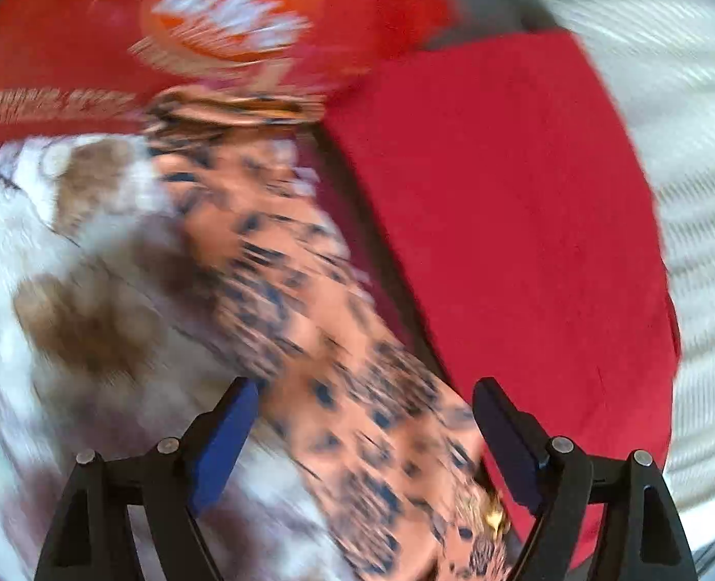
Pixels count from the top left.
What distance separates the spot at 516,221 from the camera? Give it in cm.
About 38.7 centimeters.
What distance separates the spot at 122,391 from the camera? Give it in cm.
About 8.4 centimeters.
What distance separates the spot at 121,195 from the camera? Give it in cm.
About 10.0 centimeters.
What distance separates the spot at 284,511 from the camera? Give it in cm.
About 11.8 centimeters.
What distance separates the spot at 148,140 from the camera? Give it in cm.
About 11.7 centimeters.
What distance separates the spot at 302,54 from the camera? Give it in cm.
About 16.5 centimeters.
